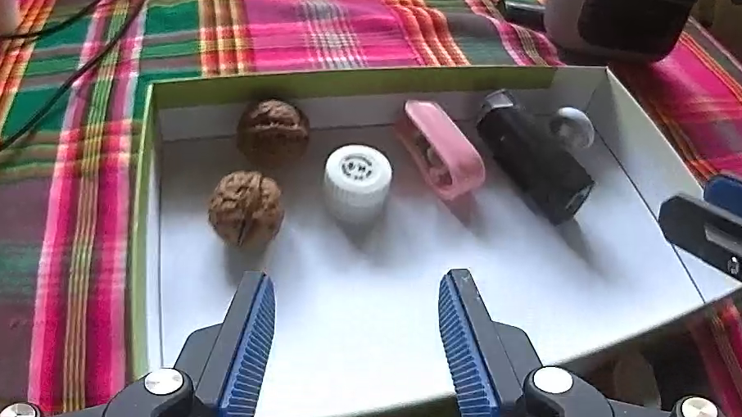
1. A person stands opposite the camera, facing it. Is 'reach left from the black block @ (536, 156)' the right advice for getting the white cap @ (358, 183)?
a) yes
b) no
b
2. If a gripper meant to grasp the leftmost of the white cap @ (358, 183) or the black block @ (536, 156) in the image slipped onto the other one, which did it end up grasping?
a) the black block
b) the white cap
a
